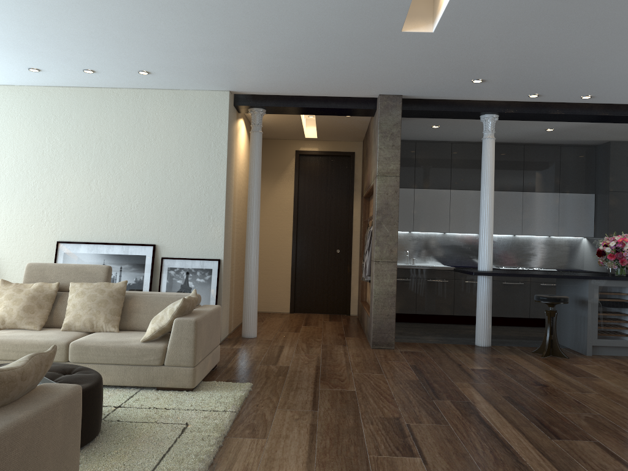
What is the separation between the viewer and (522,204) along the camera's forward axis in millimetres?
9038

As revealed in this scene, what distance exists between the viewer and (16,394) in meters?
1.95

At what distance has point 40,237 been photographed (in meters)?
6.51

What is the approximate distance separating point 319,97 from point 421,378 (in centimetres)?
360

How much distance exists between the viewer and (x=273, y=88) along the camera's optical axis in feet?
20.7

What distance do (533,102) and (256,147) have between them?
3.47m

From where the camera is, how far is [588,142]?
883 centimetres

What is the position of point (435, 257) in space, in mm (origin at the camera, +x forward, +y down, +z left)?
(9423, 377, -2109)

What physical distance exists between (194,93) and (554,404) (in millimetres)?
5006

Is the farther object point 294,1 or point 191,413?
point 294,1

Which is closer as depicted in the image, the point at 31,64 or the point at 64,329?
the point at 64,329

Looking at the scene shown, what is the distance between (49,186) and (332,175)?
458 centimetres

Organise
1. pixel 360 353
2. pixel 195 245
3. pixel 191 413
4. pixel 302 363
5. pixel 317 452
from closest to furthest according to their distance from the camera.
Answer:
1. pixel 317 452
2. pixel 191 413
3. pixel 302 363
4. pixel 360 353
5. pixel 195 245

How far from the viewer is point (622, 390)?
4780mm

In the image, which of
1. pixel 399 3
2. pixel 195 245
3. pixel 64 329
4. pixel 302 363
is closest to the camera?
pixel 399 3

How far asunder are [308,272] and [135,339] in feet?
17.2

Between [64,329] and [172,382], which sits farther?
[64,329]

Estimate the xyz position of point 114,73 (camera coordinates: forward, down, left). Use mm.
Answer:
(5941, -1772, 2174)

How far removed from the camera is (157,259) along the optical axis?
6.46 metres

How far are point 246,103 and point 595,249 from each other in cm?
620

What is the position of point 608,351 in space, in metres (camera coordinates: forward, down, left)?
(6.44, 1.37, -3.48)

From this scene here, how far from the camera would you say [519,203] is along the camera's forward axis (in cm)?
904

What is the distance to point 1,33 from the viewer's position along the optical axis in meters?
4.87
